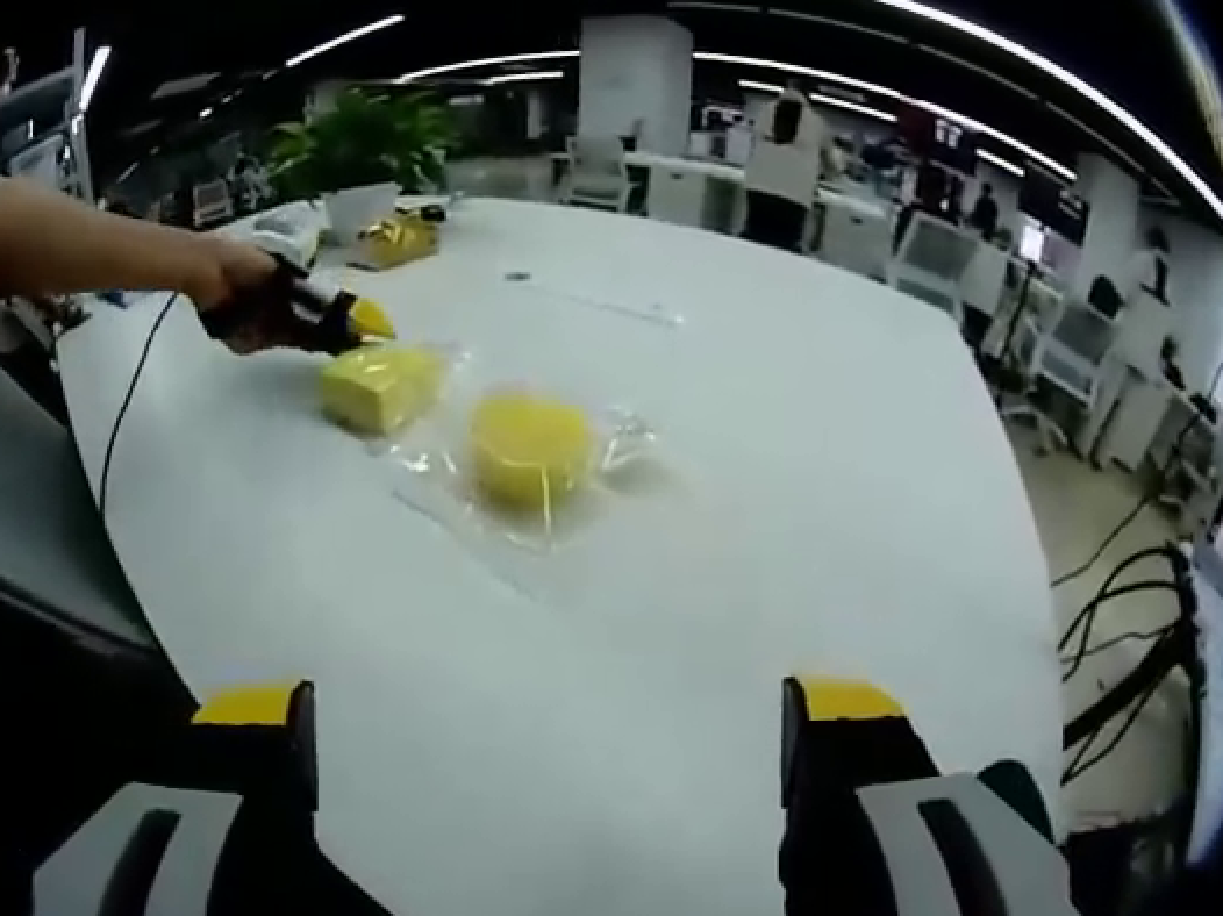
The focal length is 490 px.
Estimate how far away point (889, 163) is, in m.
3.590
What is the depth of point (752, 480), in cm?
33.1
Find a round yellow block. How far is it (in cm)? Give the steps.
Location: (531, 447)
Edge pixels: (510, 510), (547, 397)
Apparent size = √((547 - 510)² + (510 - 397)²) = 119 px
Actual size ≈ 7.9 cm
Depth = focal length · actual size / apparent size = 490 · 7.9 / 119 = 32.5 cm
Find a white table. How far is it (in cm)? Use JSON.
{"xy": [775, 459], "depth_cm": 35.0}
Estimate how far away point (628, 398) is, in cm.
41.2
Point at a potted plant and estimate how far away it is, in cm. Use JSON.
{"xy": [368, 142], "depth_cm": 70.1}
